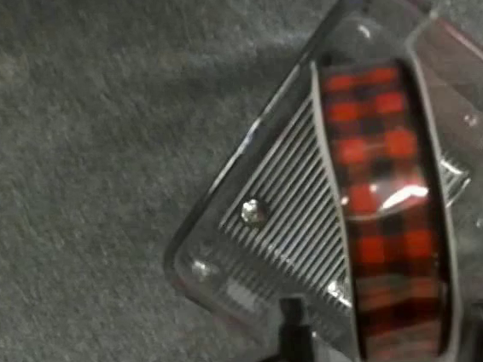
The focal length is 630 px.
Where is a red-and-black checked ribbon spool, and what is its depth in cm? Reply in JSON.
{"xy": [377, 131], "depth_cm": 15.1}
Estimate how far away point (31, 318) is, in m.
0.245
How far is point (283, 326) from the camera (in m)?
0.149
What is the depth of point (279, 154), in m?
0.239
